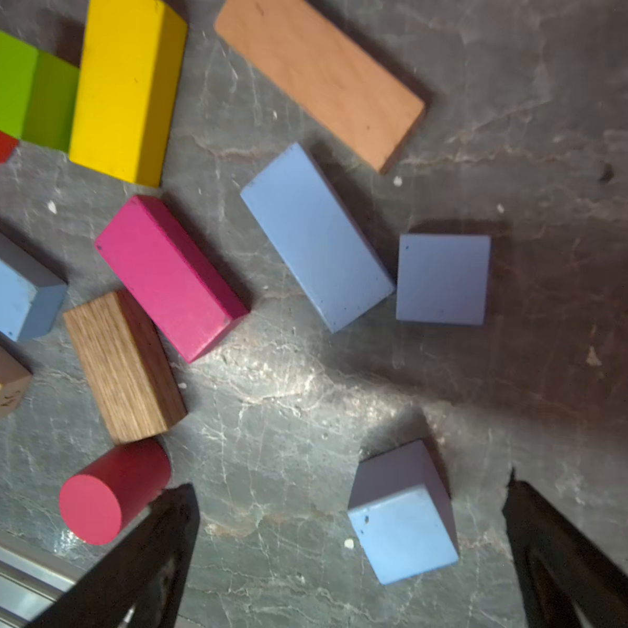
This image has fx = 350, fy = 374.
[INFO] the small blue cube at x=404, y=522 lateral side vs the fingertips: right
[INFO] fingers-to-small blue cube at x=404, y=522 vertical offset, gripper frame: down 0.027 meters
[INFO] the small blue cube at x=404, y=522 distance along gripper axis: 0.015 meters
